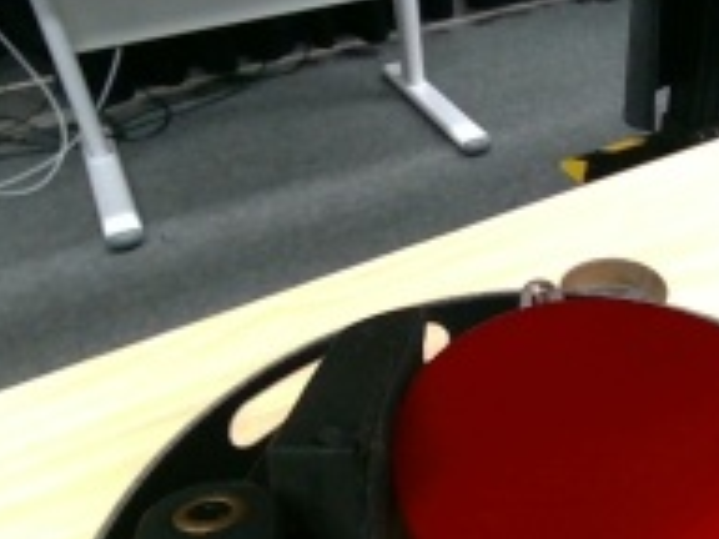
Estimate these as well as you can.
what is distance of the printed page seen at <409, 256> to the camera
I can't answer that: there isn't a printed page in the photo.

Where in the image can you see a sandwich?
I can't tell, because I don't see any sandwich.

How far is the round red lid seen at <612, 462> from where the picture was taken?
7.6 cm

